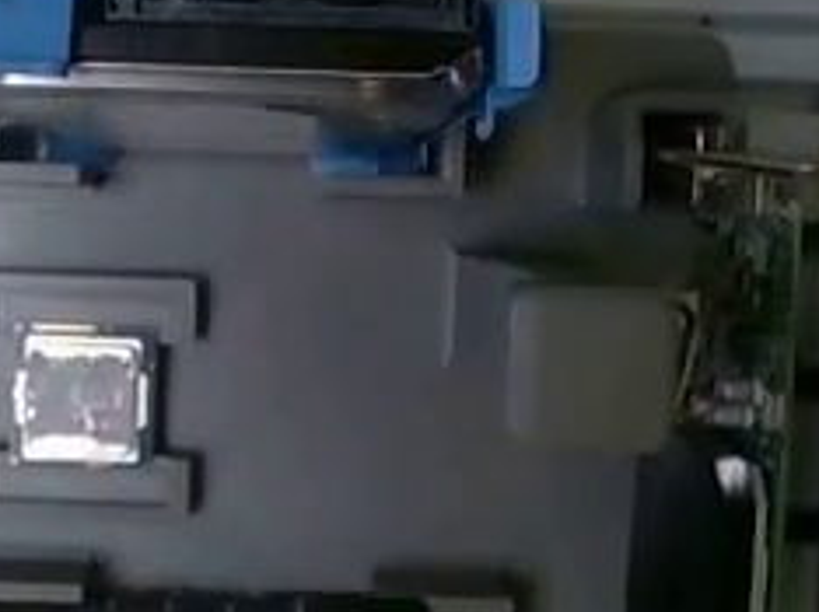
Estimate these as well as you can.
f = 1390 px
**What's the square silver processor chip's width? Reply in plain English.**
The estimated width of the square silver processor chip is 3.4 centimeters.

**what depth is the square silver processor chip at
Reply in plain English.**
In camera coordinates, the square silver processor chip has a depth of 35.9 centimeters.

